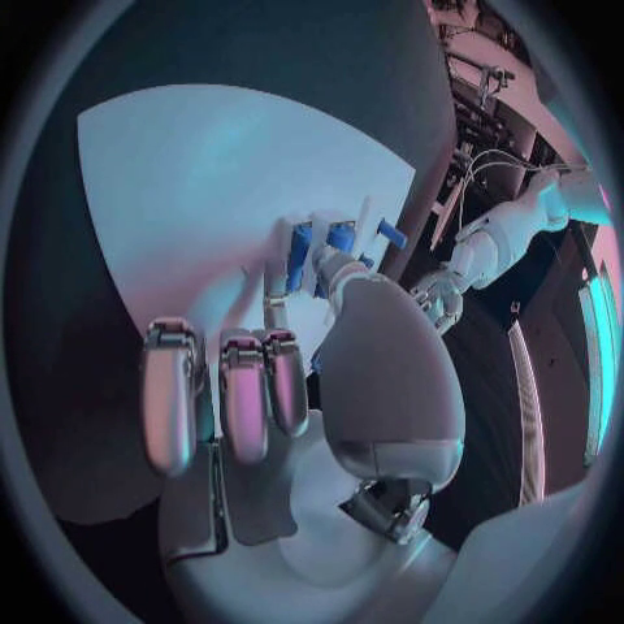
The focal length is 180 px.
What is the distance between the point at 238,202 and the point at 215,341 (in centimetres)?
9.3

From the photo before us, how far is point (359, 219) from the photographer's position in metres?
0.200

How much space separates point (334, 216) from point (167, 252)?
13.9 centimetres

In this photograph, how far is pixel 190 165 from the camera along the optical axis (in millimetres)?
66

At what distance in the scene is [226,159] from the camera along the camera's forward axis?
0.078 metres

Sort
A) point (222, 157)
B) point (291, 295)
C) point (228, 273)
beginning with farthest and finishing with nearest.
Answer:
point (291, 295) > point (228, 273) > point (222, 157)

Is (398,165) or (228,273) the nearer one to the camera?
(228,273)

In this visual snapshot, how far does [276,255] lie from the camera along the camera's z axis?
0.142 meters

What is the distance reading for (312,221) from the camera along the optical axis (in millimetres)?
144

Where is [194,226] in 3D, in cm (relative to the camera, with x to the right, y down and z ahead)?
(-6.5, -3.9, 8.4)

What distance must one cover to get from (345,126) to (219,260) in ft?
0.439

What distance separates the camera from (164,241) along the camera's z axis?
0.075 m

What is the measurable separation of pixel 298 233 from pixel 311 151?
0.172 ft

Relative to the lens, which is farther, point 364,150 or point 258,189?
point 364,150

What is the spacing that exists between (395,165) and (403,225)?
0.185m

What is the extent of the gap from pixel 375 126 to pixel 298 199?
11.2 centimetres

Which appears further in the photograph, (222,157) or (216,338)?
(216,338)

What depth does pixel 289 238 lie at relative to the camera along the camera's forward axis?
13.2cm

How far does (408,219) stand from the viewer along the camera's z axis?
0.362 m

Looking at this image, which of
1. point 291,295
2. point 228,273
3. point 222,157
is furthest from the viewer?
point 291,295

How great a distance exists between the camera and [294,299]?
194 millimetres

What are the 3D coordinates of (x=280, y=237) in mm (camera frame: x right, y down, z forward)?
(-22, -48, 136)

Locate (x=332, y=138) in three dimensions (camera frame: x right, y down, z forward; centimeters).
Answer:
(1.9, -11.2, 11.5)
